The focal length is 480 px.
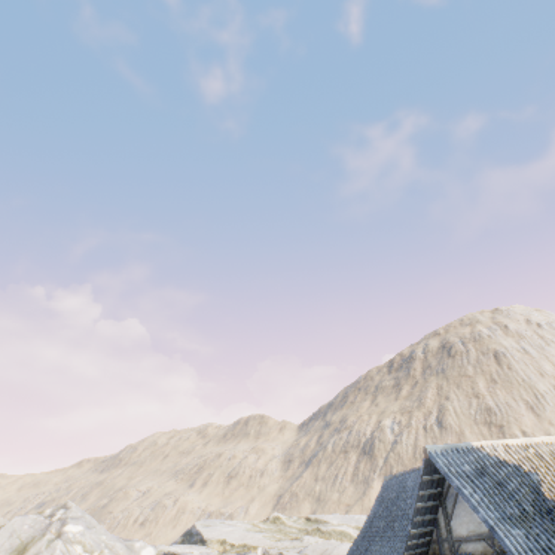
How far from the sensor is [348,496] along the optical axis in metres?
71.6

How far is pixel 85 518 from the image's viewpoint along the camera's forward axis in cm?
2254

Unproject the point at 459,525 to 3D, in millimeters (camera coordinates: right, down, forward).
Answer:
(4946, 6774, 11747)

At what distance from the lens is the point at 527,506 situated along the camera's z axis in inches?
418

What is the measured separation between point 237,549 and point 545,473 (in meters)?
24.1

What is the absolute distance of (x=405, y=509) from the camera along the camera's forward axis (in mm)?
16136

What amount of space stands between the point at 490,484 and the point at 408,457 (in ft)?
223

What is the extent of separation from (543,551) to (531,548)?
32 cm

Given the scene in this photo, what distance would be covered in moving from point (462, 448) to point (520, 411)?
229ft

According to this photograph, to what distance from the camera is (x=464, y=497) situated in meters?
10.6

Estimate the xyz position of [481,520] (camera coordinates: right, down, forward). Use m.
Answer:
(4.77, 5.69, 10.04)

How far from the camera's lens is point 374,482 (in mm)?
71206

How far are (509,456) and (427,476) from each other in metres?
2.56

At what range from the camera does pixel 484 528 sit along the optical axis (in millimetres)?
10863

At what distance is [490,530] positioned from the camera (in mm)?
9711

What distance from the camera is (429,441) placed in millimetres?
73558

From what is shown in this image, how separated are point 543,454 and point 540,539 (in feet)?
12.6

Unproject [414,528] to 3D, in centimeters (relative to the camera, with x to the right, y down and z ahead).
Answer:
(393, 719, 1251)
